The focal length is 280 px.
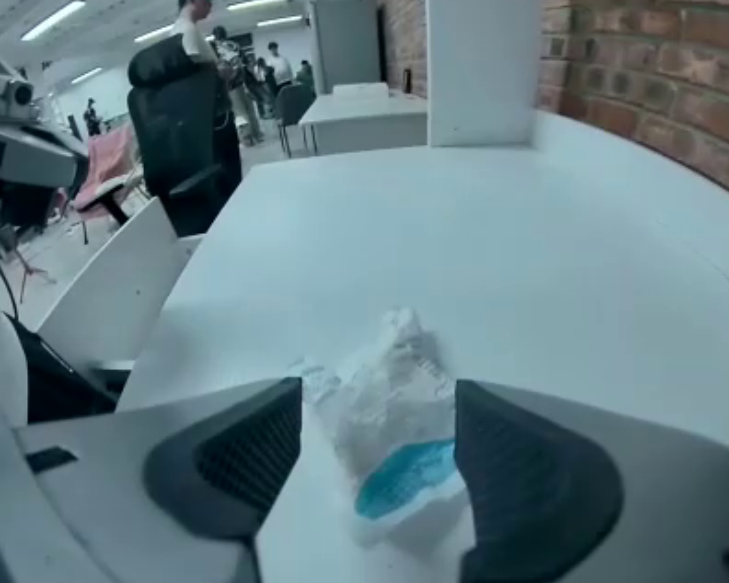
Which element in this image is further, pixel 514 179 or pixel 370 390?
pixel 514 179

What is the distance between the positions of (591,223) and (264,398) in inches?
14.78

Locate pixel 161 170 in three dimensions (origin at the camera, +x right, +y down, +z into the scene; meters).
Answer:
(-0.931, -0.514, 1.024)

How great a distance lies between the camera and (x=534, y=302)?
203 mm

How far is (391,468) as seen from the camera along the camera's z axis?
0.12 m

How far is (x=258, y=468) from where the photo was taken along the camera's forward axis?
76 millimetres

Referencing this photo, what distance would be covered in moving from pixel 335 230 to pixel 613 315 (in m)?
0.28

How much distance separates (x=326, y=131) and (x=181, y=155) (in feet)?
2.12

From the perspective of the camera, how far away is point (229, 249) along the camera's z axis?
0.954ft

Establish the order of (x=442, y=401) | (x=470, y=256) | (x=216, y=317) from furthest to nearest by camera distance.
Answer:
(x=470, y=256), (x=216, y=317), (x=442, y=401)

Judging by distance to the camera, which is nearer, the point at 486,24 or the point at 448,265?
the point at 448,265

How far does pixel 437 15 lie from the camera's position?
325 millimetres

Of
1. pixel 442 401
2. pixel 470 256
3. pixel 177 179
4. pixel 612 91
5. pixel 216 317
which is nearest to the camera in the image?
pixel 442 401

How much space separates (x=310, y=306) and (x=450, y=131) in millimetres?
466

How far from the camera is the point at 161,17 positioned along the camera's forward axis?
7.927 feet

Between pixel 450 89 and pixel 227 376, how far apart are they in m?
0.56

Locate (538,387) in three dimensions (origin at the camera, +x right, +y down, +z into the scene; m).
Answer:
(0.106, 0.063, 0.156)

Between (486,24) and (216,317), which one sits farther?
(486,24)

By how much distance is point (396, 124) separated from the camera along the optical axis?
95.1cm

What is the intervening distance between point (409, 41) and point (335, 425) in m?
1.91

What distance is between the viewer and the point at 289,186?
0.40m

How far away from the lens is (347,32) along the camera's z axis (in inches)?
65.46

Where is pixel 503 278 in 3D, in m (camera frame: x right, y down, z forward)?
(0.119, -0.008, 0.225)
